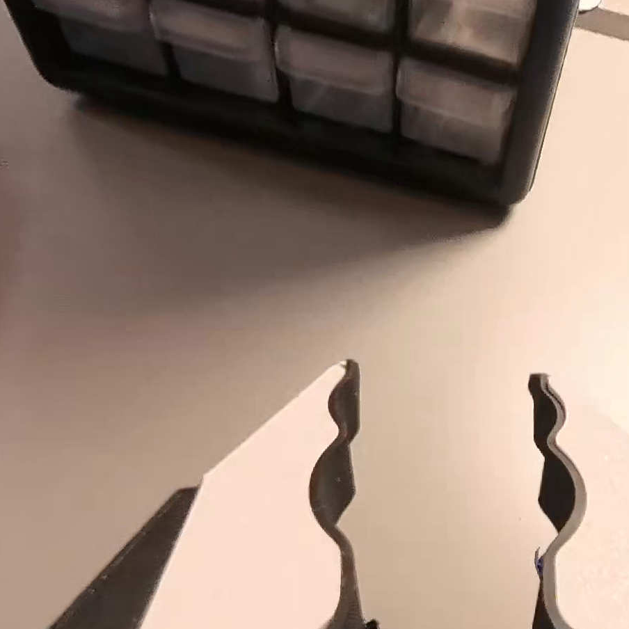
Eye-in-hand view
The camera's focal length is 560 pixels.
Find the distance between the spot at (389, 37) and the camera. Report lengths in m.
I'd estimate 0.279 meters.
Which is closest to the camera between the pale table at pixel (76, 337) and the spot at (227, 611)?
It's the spot at (227, 611).
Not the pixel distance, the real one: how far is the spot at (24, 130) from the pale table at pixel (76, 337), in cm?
15.0 centimeters or so.
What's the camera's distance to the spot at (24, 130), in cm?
36.0 centimeters.
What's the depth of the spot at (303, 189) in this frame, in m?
Looks like 0.321 meters.
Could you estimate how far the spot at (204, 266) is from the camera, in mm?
Close to 285 millimeters.
